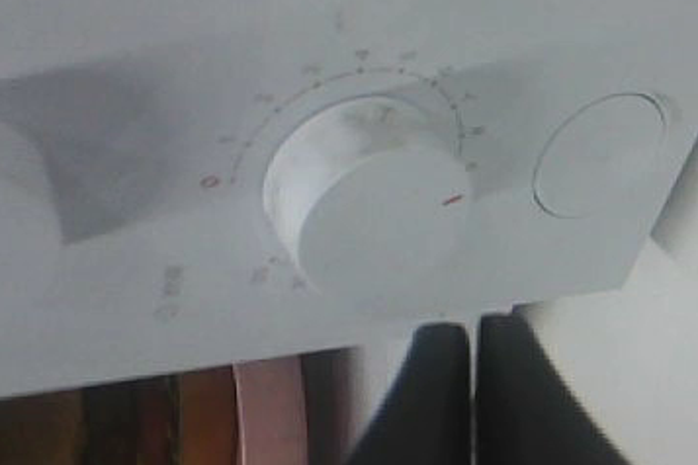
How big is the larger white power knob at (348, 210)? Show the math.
Actual size ≈ 3.4 cm
Opposite edges: (289, 250), (447, 145)
Size in the image = √((447 − 289)² + (250 − 145)²) = 190 px
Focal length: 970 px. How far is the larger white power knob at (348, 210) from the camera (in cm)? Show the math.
Distance = focal length × actual size / size in the image = 970 × 3.4 / 190 = 17.4 cm
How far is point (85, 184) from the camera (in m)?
0.164
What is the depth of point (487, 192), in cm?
21.3
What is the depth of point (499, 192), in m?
0.214
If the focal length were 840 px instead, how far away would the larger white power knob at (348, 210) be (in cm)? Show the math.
Distance = focal length × actual size / size in the image = 840 × 3.4 / 190 = 15.0 cm
